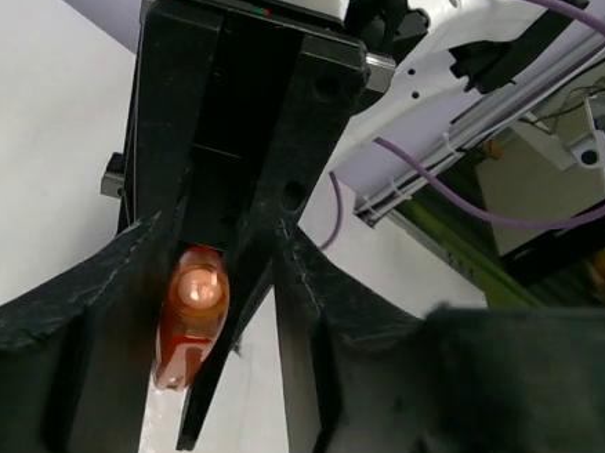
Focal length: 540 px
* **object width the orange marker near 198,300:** 13 mm.
